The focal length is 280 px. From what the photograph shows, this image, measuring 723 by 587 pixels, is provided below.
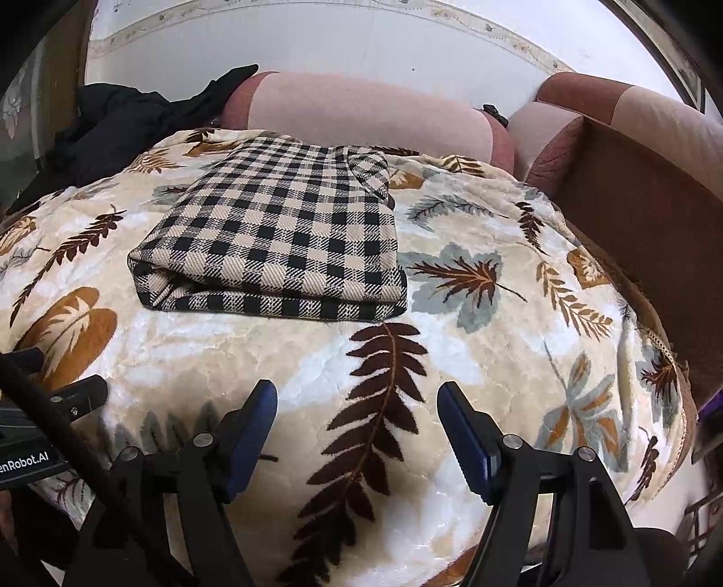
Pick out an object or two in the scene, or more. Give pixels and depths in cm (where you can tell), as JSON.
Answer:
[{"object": "blanket", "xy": [475, 343], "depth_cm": 21.2}, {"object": "brown armrest", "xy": [641, 199]}]

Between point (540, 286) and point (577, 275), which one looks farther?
point (577, 275)

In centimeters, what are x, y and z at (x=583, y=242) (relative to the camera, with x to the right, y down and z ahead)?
(51.5, -15.6, 46.6)

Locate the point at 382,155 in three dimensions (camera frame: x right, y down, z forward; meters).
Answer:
(0.032, -0.201, 0.319)

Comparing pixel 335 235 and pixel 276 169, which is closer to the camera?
pixel 335 235

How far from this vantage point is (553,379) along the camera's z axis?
0.617ft

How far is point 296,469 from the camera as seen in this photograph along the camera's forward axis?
0.126 m

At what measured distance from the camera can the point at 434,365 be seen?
0.621 feet

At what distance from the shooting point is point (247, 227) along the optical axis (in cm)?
19.2

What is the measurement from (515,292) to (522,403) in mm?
149

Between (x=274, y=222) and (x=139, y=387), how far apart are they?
15.5 cm

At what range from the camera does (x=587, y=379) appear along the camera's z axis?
194mm

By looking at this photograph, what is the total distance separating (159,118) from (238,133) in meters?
0.221

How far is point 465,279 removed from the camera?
0.910ft

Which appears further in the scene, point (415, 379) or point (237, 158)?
point (237, 158)

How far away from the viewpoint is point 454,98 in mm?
712

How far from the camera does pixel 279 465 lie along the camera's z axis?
12.6cm

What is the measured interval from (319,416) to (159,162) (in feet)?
1.884
